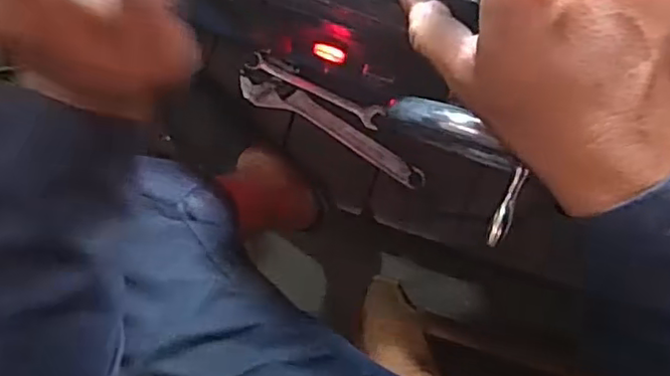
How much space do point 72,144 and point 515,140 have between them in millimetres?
204

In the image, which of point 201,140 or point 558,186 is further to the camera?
point 201,140

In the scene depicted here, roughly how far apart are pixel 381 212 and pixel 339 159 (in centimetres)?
9.8

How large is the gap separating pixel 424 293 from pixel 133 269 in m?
0.744

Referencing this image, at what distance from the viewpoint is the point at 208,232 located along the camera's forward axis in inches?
18.21

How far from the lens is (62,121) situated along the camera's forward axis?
0.300 meters

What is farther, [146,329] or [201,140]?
[201,140]

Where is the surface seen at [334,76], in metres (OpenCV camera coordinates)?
(-0.001, -0.152, 0.869)

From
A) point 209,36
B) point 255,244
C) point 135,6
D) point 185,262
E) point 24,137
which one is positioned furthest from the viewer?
point 255,244

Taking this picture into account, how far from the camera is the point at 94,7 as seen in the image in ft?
0.768

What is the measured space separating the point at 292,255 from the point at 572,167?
30.78 inches

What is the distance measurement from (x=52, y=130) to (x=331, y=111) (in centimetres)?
60.8

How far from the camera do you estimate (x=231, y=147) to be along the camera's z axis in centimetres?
89.9

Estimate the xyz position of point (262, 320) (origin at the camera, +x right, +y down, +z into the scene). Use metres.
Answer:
(-0.051, 0.093, 0.450)

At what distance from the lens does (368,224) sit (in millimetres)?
1046

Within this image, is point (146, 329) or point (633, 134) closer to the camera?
point (633, 134)

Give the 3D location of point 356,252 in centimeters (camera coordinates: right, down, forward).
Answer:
(3.6, 10.7, 105.5)

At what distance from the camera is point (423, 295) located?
3.557 feet

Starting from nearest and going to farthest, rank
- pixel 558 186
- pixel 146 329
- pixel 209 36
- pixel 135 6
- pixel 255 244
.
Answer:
pixel 135 6, pixel 558 186, pixel 146 329, pixel 209 36, pixel 255 244

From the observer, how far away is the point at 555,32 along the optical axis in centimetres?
24.1

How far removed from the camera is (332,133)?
2.959 feet

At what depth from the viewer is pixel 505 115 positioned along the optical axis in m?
0.268

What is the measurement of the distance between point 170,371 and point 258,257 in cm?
60.7
